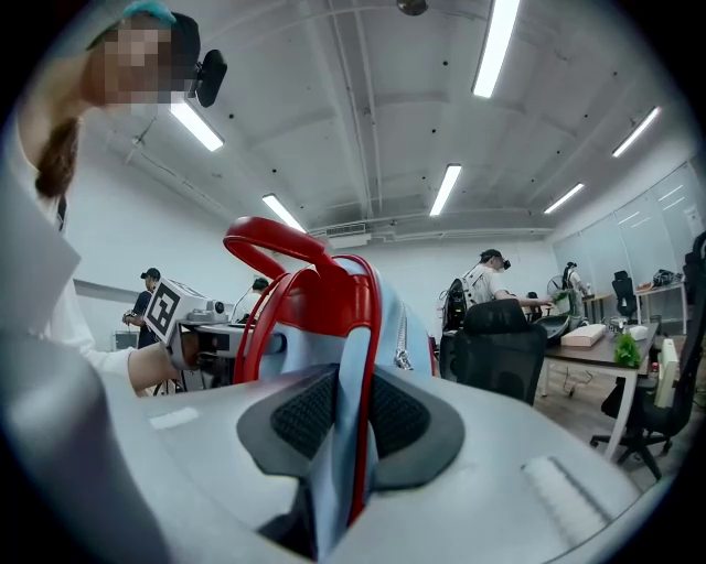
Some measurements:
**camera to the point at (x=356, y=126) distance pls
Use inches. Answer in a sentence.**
The point at (x=356, y=126) appears at a camera distance of 62.1in.

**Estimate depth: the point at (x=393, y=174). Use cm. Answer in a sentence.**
From the viewpoint of this photo, the point at (x=393, y=174) is 245.3cm away.

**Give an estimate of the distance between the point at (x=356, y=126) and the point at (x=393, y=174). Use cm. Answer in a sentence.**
The real-world distance between the point at (x=356, y=126) and the point at (x=393, y=174) is approximately 107.5cm.

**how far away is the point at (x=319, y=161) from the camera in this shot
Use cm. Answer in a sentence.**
The z-distance from the camera to the point at (x=319, y=161) is 208.7cm.

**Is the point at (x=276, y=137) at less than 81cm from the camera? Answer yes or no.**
no

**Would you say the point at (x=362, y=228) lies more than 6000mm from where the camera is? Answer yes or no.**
no

